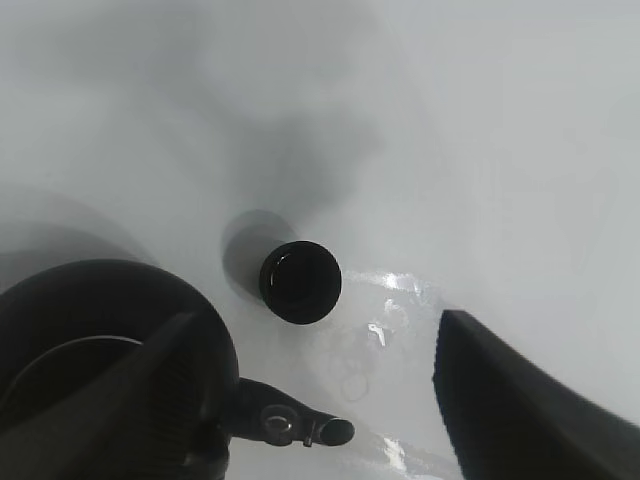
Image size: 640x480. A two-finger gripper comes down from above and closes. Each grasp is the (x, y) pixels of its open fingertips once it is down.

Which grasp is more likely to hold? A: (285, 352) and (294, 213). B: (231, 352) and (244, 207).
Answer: A

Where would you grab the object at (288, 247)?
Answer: [[290, 337], [298, 226]]

